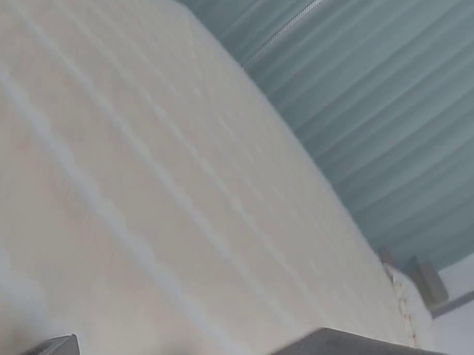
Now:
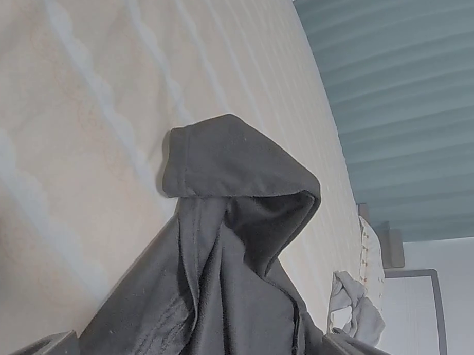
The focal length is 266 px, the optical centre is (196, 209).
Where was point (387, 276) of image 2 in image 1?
[435, 316]
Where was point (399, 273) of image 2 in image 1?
[446, 307]
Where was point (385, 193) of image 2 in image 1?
[402, 229]
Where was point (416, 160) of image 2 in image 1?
[421, 182]
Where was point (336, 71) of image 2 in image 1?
[309, 123]
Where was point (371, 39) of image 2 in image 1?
[332, 78]
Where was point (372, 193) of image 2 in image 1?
[389, 234]
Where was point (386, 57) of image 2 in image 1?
[353, 90]
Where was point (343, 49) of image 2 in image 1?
[308, 98]
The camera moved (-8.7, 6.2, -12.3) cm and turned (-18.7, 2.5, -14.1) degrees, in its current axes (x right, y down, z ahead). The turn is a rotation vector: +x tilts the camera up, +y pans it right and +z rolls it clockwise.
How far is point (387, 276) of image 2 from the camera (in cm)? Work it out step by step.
Same point in image 1: (435, 316)
Lens distortion: too large to triangulate
Estimated depth ≈ 144.3 cm
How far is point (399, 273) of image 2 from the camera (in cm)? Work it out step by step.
Same point in image 1: (446, 307)
Lens distortion: too large to triangulate
Estimated depth ≈ 141.3 cm
